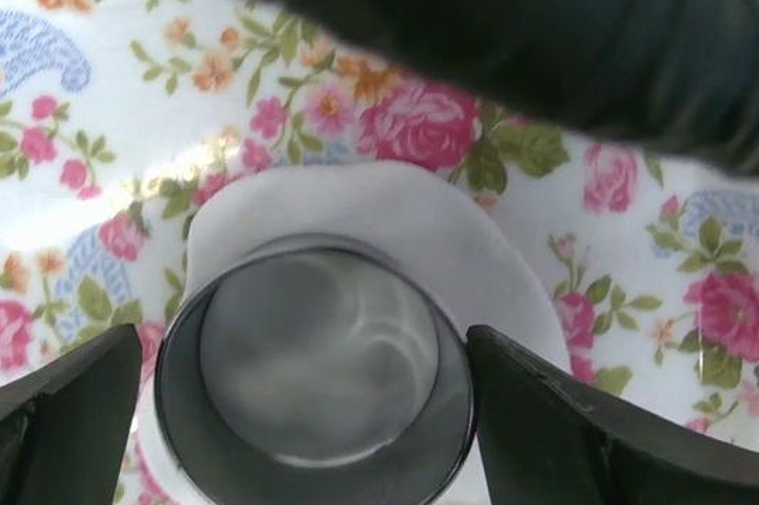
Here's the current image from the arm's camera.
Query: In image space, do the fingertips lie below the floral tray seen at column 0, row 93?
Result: yes
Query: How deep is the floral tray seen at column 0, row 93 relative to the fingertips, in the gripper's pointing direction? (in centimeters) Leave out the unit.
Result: 5.2
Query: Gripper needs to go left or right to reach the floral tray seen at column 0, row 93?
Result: left
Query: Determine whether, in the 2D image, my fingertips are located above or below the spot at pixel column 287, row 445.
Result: above
